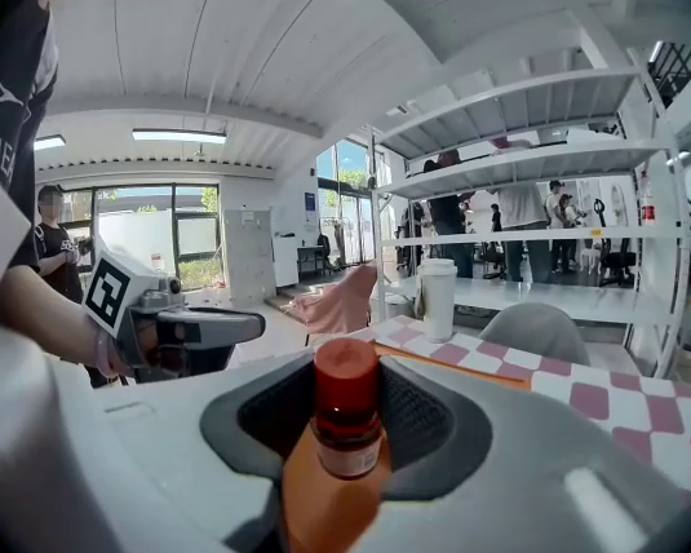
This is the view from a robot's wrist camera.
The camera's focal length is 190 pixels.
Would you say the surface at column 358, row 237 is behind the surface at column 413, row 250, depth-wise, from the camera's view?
yes
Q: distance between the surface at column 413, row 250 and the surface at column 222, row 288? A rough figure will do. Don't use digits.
three hundred thirty centimetres
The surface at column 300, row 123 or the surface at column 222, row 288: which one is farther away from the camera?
the surface at column 222, row 288
